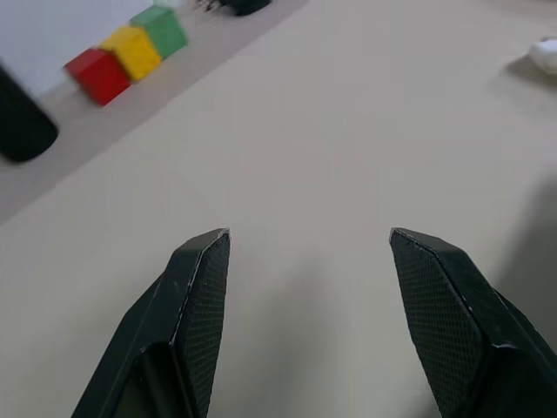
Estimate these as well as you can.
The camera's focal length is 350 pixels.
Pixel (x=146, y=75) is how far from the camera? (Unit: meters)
Looks like 0.398 m.

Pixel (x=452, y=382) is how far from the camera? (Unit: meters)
Looks like 0.067 m.

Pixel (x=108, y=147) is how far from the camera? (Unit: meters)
Looks like 0.326 m.

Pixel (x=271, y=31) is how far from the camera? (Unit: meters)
Looks like 0.367 m.

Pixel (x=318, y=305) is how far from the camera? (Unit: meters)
Looks like 0.129 m.

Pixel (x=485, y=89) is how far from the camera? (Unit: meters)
Looks like 0.224 m.

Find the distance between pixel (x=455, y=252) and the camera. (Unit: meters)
It's about 0.076 m away.

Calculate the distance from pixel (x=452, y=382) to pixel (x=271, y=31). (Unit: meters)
Somewhere around 0.378 m.

